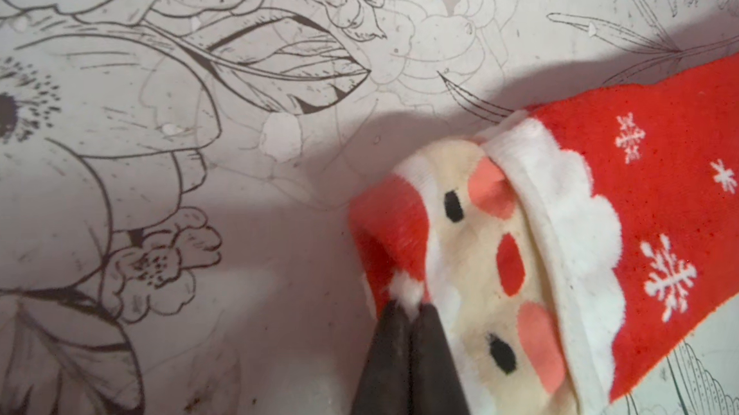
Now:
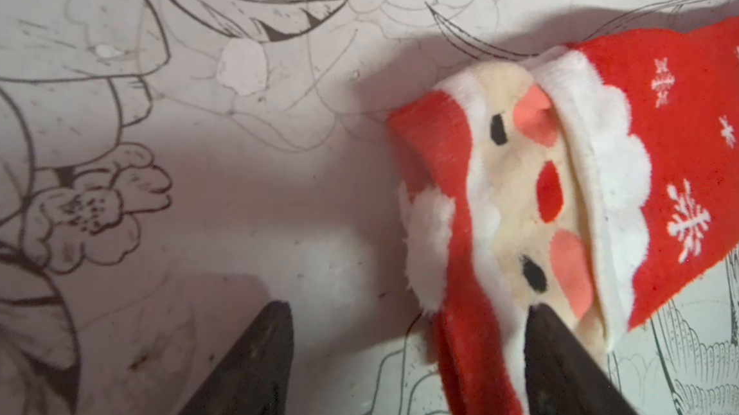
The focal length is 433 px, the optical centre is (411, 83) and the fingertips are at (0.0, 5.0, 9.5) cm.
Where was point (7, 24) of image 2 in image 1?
[95, 111]
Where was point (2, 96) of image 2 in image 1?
[90, 171]
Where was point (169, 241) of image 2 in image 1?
[219, 293]
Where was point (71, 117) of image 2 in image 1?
[142, 186]
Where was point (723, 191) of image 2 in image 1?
[716, 242]
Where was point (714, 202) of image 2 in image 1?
[703, 254]
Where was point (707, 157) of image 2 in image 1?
[693, 207]
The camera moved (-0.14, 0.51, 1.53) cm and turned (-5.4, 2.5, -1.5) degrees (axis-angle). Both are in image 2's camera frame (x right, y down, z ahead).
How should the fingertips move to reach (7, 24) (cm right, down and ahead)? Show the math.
Same point in image 1: (95, 111)
Lens distortion: small
With the camera's turn undone = (95, 111) rotated by (5.4, -2.5, 1.5) degrees = (65, 62)
Disparity in x = 65 - 7 = 58 px
Pixels from centre = 65 - 411 = -346 px
Depth = (focal length * move right - pixels from centre * move ahead) / disparity = (433 * (-0.14) - (-346) * 1.53) / 58 = (-60.62 - (-529.38)) / 58 = 468.76 / 58 = 8.1 cm
Right of the camera = (x - centre x) * depth / focal length = (7 - 411) * 8.1 / 433 = -7.6 cm
Down from the camera = (y - centre y) * depth / focal length = (24 - 83) * 8.1 / 433 = -1.1 cm
From the fingertips = (right, down, depth) - fingertips = (-7.6, -1.1, 8.1) - (0.0, 5.0, 9.5) = (-7.6, -6.1, -1.4) cm
If I closed now, would that point be between the fingertips? no
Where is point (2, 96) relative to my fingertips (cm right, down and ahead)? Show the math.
Same point in image 1: (90, 171)
Lens distortion: small
With the camera's turn undone = (90, 171) rotated by (5.4, -2.5, 1.5) degrees = (63, 123)
Disparity in x = 63 - 2 = 61 px
Pixels from centre = 63 - 411 = -348 px
Depth = (focal length * move right - pixels from centre * move ahead) / disparity = (433 * (-0.14) - (-348) * 1.53) / 61 = (-60.62 - (-532.44)) / 61 = 471.82 / 61 = 7.7 cm
Right of the camera = (x - centre x) * depth / focal length = (2 - 411) * 7.7 / 433 = -7.3 cm
Down from the camera = (y - centre y) * depth / focal length = (96 - 83) * 7.7 / 433 = 0.2 cm
From the fingertips = (right, down, depth) - fingertips = (-7.3, 0.2, 7.7) - (0.0, 5.0, 9.5) = (-7.3, -4.8, -1.8) cm
If I closed now, would that point be between the fingertips? no
